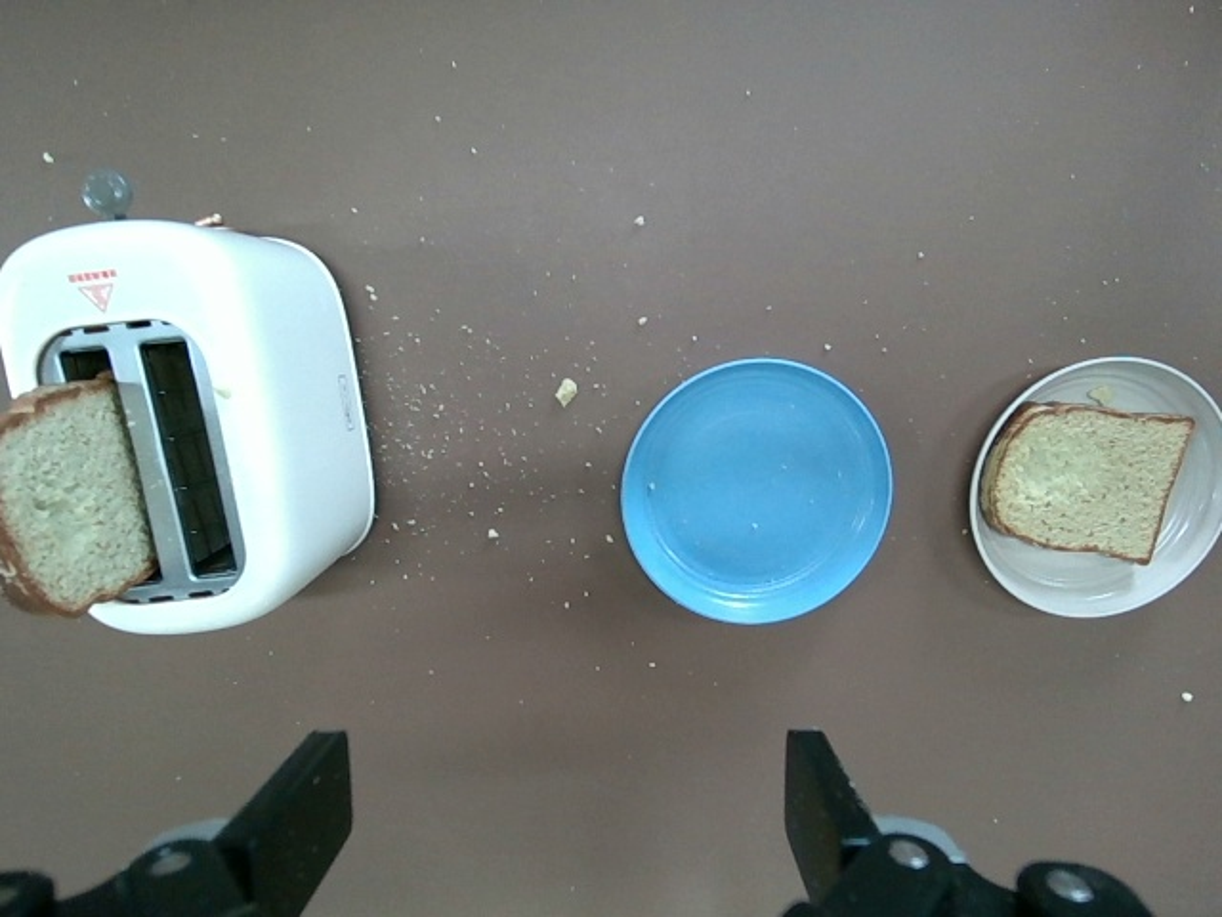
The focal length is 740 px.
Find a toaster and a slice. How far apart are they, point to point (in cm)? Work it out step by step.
Toaster: at (218, 325), depth ≈ 37.2 cm
Slice: at (1079, 476), depth ≈ 54.3 cm
Gap across the image ≈ 55.0 cm
Depth gap = 54.3 - 37.2 = 17.1 cm
Straight-line distance = √(gap across the image² + depth gap²) = √(55.0² + 17.1²) = 57.6 cm
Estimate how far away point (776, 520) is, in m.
0.558
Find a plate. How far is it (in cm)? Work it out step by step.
Location: (757, 472)
Edges: (660, 587), (853, 394)
Size in the image = √((853 - 660)² + (587 - 394)²) = 273 px
Actual size ≈ 19.8 cm
Depth = focal length × actual size / size in the image = 740 × 19.8 / 273 = 53.7 cm
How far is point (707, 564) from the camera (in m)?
0.563
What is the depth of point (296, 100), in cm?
50.0
